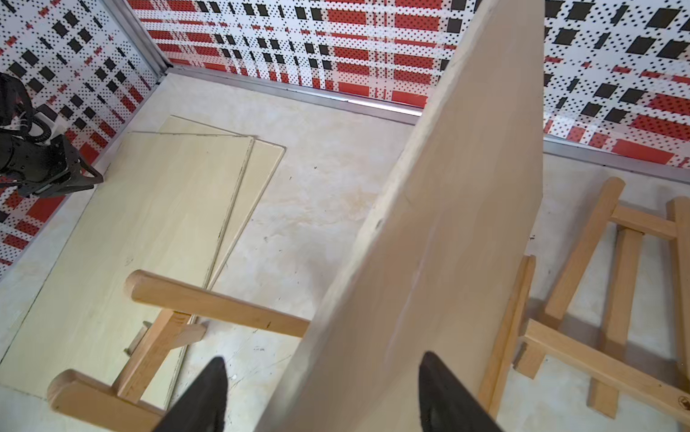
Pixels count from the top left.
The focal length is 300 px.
The spot at pixel [483, 65] lies at roughly 16.8 cm from the camera.
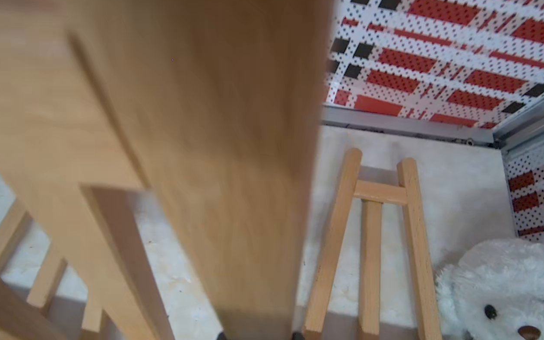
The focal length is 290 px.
The spot at pixel [457, 324] lies at roughly 33.5 cm from the camera.
